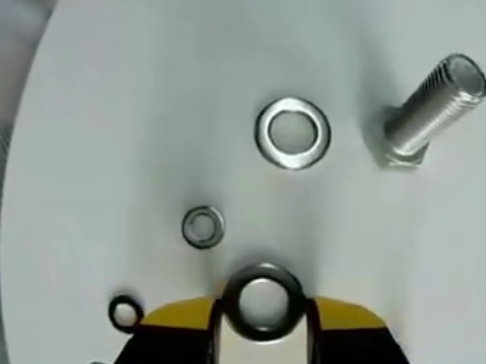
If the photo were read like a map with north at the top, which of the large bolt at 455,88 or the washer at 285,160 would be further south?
The washer
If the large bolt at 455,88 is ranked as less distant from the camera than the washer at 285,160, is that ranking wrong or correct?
Correct
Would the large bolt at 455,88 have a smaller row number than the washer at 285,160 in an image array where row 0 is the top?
Yes
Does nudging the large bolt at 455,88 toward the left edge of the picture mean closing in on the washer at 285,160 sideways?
Yes
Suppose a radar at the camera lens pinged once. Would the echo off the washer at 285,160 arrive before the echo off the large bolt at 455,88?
No
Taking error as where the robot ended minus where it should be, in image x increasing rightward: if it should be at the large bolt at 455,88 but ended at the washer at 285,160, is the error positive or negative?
Negative
